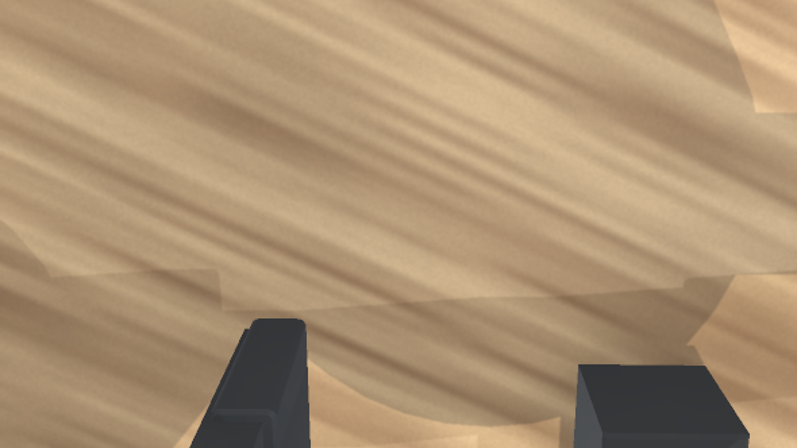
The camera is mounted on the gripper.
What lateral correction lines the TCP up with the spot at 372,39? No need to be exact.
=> 0.04 meters to the left
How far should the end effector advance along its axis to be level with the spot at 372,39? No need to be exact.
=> 0.02 meters
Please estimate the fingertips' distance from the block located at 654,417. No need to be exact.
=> 0.01 meters
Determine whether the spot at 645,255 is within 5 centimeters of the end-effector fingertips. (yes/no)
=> yes
